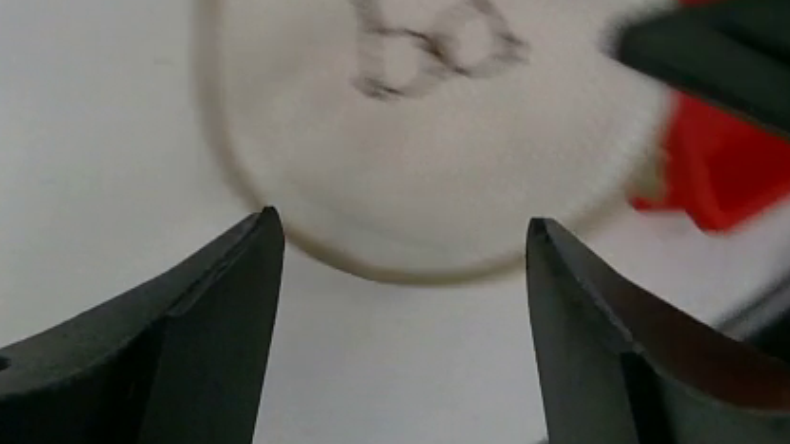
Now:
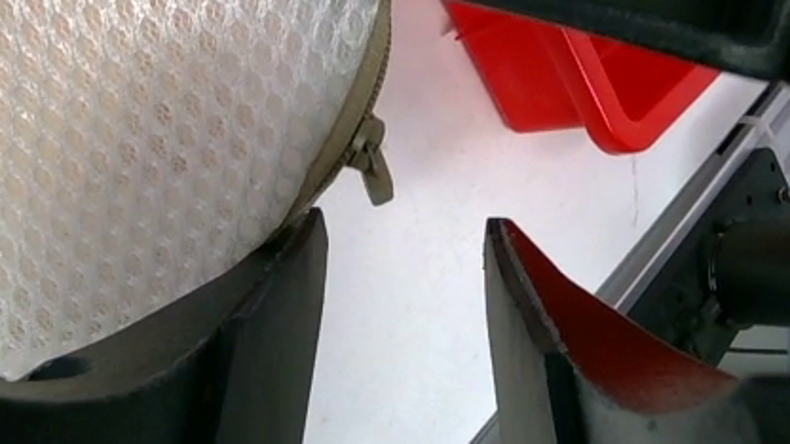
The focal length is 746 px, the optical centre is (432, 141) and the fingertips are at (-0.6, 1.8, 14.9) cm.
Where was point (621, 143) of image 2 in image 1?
[711, 223]
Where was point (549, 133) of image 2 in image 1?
[663, 219]
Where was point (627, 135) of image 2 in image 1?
[717, 219]
